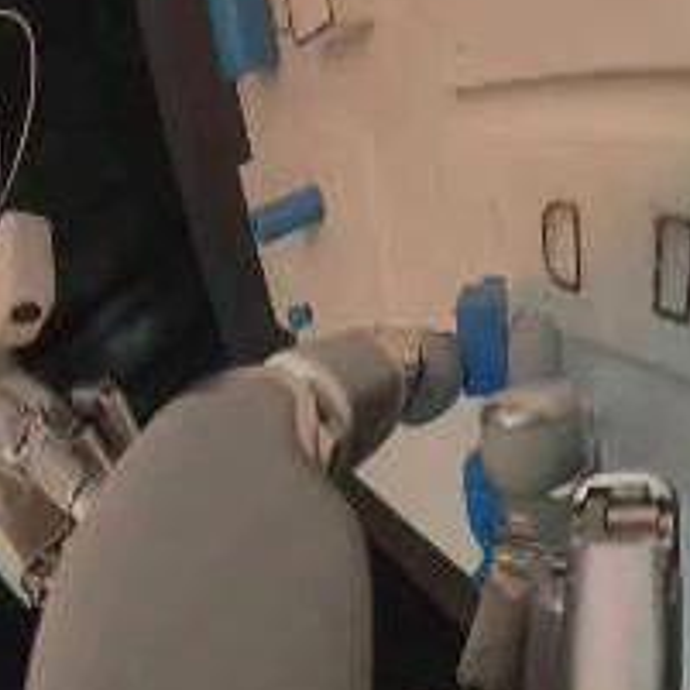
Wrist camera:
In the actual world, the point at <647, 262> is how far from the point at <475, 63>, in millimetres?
75 millimetres
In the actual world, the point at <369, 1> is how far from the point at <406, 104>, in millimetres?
39 millimetres
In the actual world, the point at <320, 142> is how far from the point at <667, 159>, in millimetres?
180 millimetres
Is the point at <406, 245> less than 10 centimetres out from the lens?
no
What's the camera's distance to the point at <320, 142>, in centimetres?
24.6 centimetres
